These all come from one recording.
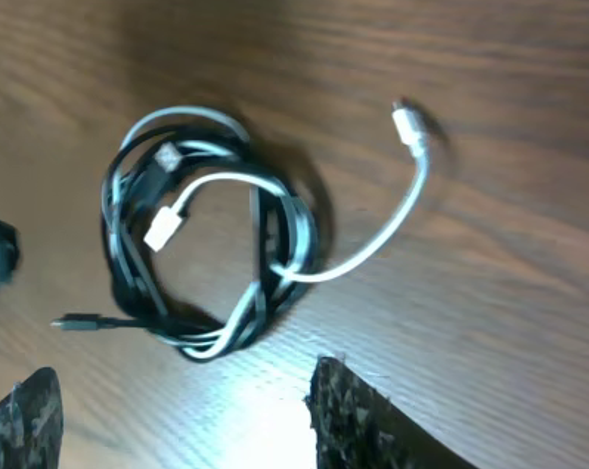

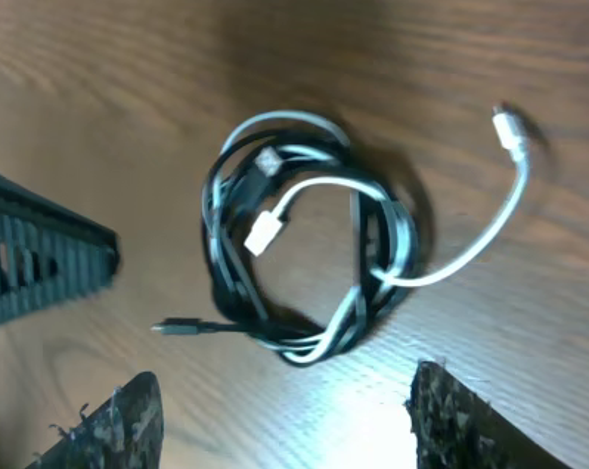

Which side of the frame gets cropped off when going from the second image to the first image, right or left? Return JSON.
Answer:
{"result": "left"}
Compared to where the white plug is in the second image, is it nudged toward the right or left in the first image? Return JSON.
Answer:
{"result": "left"}
